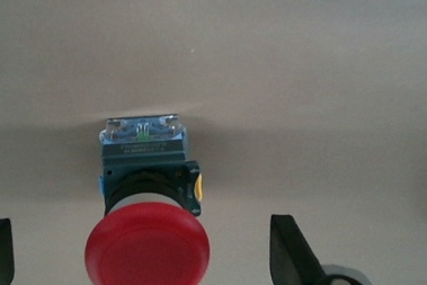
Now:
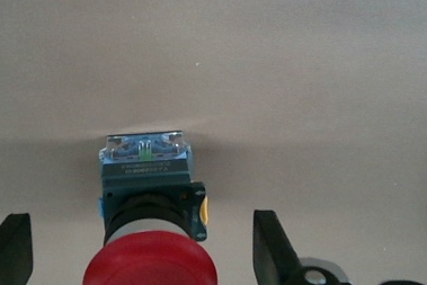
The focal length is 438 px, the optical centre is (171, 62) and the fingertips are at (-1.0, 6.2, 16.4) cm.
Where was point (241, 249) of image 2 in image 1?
[234, 225]
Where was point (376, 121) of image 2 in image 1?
[363, 105]
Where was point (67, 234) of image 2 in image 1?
[68, 213]
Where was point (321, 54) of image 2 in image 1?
[311, 41]
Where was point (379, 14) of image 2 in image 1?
[365, 2]
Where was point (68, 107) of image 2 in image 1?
[69, 92]
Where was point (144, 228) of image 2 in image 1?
[142, 200]
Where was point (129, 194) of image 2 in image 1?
[127, 172]
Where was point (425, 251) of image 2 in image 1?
[409, 230]
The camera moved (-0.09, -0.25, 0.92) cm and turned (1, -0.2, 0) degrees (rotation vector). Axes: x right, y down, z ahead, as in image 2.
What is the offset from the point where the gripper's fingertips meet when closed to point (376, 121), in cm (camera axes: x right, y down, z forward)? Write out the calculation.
Match in image 1: (363, 105)
Lens distortion: small
Without the rotation = (363, 105) rotated by (-1, 0.2, 0) degrees = (365, 113)
Parallax in x = 365 - 376 = -11 px
Pixels from centre = 365 - 171 = 194 px
Depth = (focal length · move right - pixels from centre · move ahead) / parallax = (438 · (-0.09) - 194 · 0.92) / (-11) = (-39.42 - 178.48) / (-11) = -217.9 / (-11) = 19.8 cm
Right of the camera = (x - centre x) · depth / focal length = (376 - 171) · 19.8 / 438 = 9.3 cm
Down from the camera = (y - centre y) · depth / focal length = (121 - 62) · 19.8 / 438 = 2.7 cm
Offset = (right, down, depth) - fingertips = (9.3, 2.7, 19.8) - (-1.0, 6.2, 16.4) = (10.3, -3.5, 3.4) cm
Would closing now pinch that exact spot? no
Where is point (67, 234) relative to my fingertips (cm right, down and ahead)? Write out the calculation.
Match in image 1: (68, 213)
Lens distortion: small
Without the rotation = (68, 213) rotated by (-1, 0.2, 0) degrees = (69, 221)
Parallax in y = 221 - 234 = -13 px
Pixels from centre = 221 - 62 = 159 px
Depth = (focal length · move down - pixels from centre · move ahead) / parallax = (438 · (-0.25) - 159 · 0.92) / (-13) = (-109.5 - 146.28) / (-13) = -255.78 / (-13) = 19.7 cm
Right of the camera = (x - centre x) · depth / focal length = (67 - 171) · 19.7 / 438 = -4.7 cm
Down from the camera = (y - centre y) · depth / focal length = (234 - 62) · 19.7 / 438 = 7.7 cm
Offset = (right, down, depth) - fingertips = (-4.7, 7.7, 19.7) - (-1.0, 6.2, 16.4) = (-3.7, 1.5, 3.3) cm
Would closing now pinch that exact spot? no
